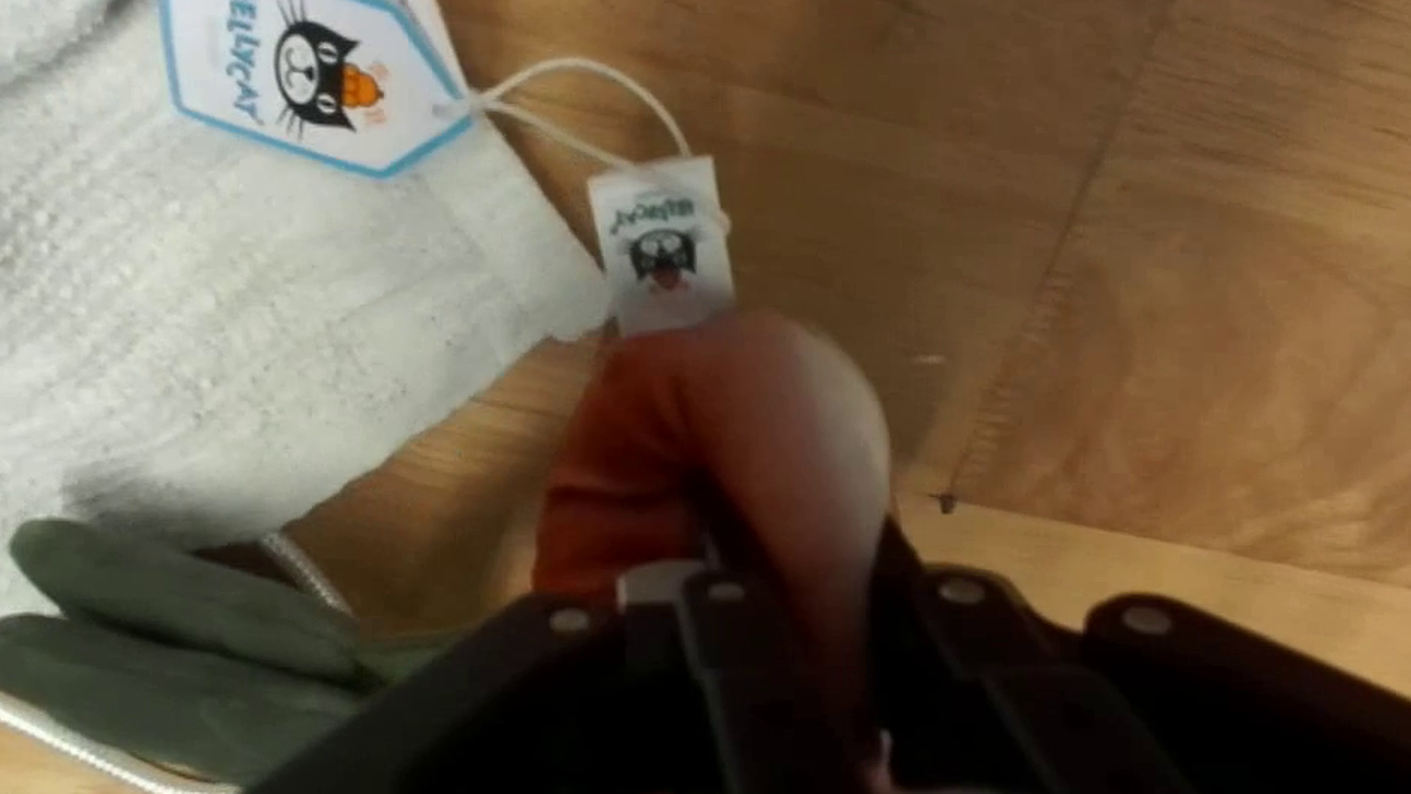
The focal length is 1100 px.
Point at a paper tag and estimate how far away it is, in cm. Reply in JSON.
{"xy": [306, 67], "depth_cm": 19.0}
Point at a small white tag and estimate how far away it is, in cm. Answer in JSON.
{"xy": [654, 210], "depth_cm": 17.3}
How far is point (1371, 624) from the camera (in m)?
0.270
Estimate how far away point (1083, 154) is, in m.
0.214
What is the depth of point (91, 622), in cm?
21.1
